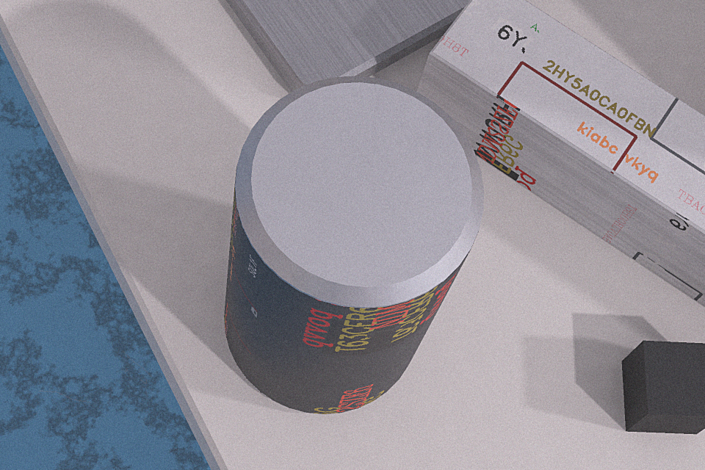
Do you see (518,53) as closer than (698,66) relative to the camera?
Yes

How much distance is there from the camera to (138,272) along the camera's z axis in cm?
47.8

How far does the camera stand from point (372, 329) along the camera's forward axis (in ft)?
1.235

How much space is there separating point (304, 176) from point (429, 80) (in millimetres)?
132

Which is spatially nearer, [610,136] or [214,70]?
[610,136]

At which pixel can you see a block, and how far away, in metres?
[664, 388], 0.457 metres

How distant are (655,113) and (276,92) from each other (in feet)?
0.443

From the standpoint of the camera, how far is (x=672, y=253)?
0.480m

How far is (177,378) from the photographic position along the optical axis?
468 mm

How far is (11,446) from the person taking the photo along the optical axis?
42.81 inches

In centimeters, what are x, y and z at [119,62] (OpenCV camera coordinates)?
(-8.4, -6.2, 50.6)

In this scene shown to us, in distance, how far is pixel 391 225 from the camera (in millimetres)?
362

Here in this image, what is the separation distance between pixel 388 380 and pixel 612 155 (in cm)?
10.5

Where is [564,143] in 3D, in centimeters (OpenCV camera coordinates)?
(7.0, -3.0, 46.4)

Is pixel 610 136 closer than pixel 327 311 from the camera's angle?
No

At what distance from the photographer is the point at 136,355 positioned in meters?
1.124

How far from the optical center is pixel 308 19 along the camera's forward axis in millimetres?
507

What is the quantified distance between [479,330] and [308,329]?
4.59 inches
